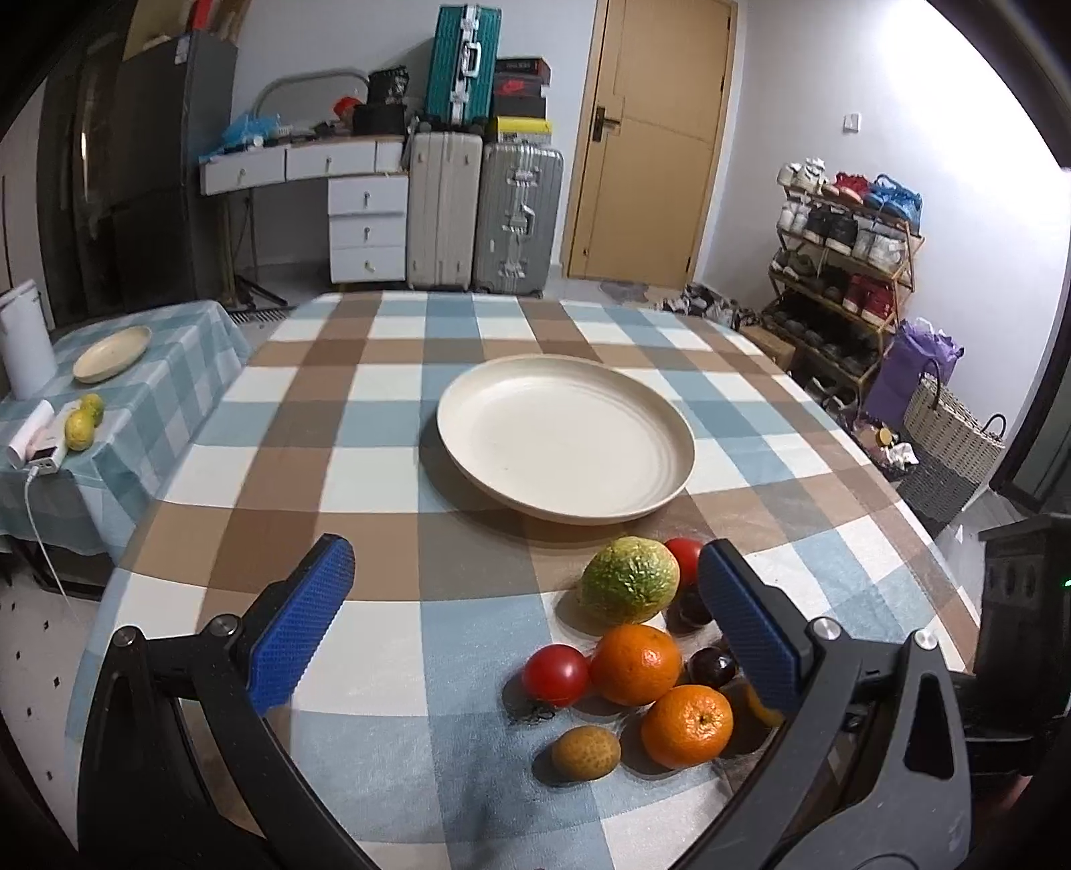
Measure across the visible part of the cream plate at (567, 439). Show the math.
Real span: about 19.5 cm
Edges: (437, 413), (693, 464)
Span in the image = sqrt((693 - 437)^2 + (464 - 413)^2) = 261 px
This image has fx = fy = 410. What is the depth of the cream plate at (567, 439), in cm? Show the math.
Depth = focal length * real span / span in the image = 410 * 19.5 / 261 = 30.6 cm
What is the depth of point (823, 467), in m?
0.341
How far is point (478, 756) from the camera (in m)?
0.135
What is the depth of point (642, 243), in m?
2.362
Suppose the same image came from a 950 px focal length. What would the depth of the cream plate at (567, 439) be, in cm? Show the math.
Depth = focal length * real span / span in the image = 950 * 19.5 / 261 = 71.0 cm
